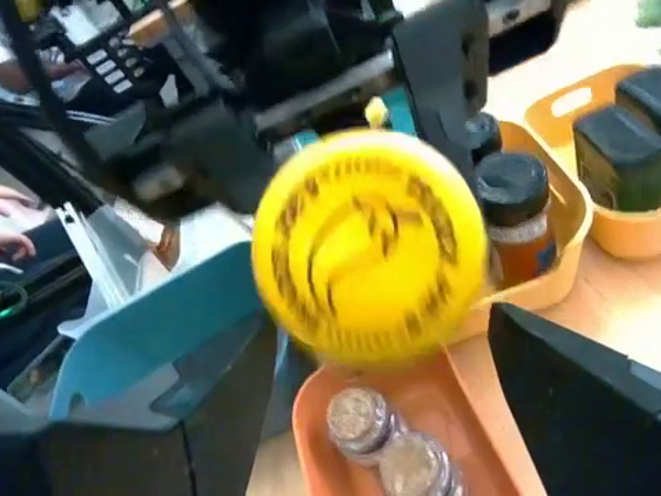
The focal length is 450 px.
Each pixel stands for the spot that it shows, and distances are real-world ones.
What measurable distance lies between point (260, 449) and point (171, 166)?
0.263m

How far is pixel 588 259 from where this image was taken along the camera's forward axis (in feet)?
1.086

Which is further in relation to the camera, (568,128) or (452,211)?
(568,128)

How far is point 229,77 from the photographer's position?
6.45 inches

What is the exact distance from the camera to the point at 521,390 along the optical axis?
93 millimetres

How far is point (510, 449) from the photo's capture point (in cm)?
27.7

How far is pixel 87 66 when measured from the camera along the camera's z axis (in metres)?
1.825

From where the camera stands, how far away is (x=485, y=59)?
153 millimetres

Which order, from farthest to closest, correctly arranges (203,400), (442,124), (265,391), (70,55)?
(70,55)
(442,124)
(265,391)
(203,400)

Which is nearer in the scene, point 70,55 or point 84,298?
point 84,298

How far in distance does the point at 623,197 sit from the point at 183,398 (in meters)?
0.307

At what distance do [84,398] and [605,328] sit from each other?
0.403 meters

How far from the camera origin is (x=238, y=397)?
2.83 inches

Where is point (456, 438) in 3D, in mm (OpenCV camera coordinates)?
(82, 124, 290)

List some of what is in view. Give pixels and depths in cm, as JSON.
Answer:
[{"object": "orange tray", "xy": [455, 423], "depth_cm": 29.4}]

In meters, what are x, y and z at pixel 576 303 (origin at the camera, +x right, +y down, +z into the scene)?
(0.176, 0.040, 0.315)

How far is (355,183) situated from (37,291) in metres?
0.659

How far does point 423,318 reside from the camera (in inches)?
3.71
